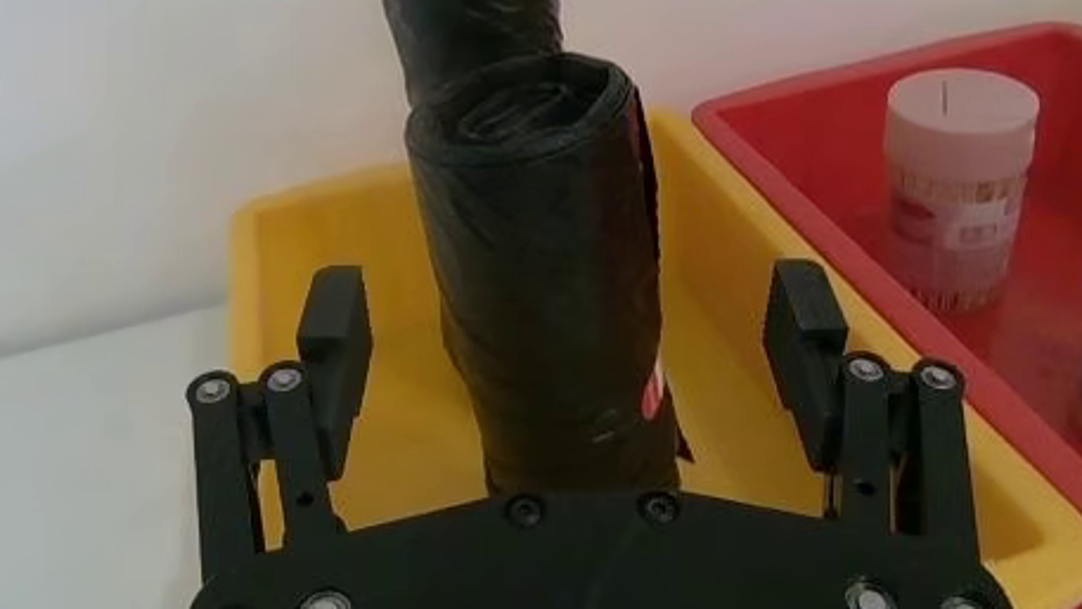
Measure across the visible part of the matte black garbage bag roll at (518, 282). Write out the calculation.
Actual span: about 4.5 cm
Edges: (442, 293), (657, 262)
Span in pixels = sqrt((657 - 442)^2 + (293 - 262)^2) = 217 px
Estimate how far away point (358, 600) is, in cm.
10.6
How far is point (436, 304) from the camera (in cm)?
39.8
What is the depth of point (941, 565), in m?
0.109
